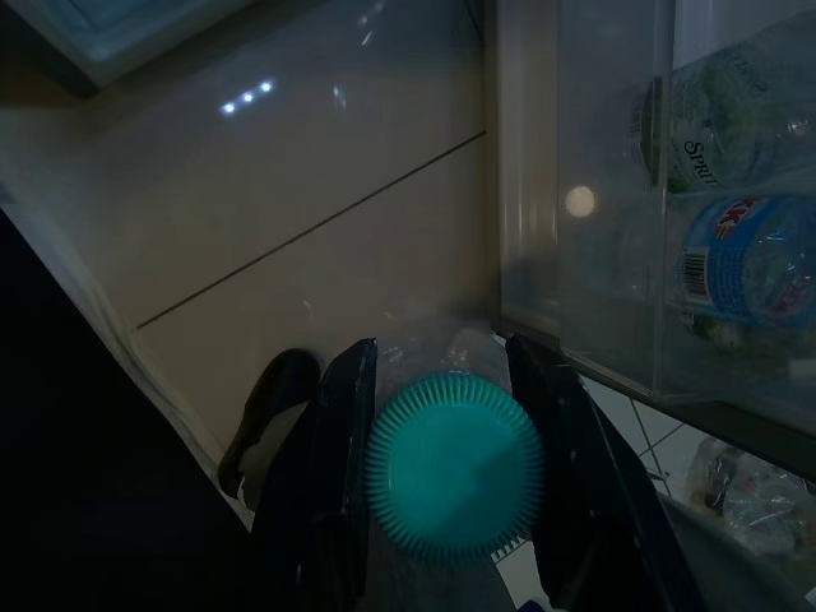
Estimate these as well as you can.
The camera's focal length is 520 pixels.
I'd like to know the width of the teal cap near (454, 472). In m, please. A rough figure will do. Just the number.
Answer: 0.03
For this image, determine the depth of the teal cap near (454, 472). In m, please. A rough figure will do. Just the number.
Answer: 0.08
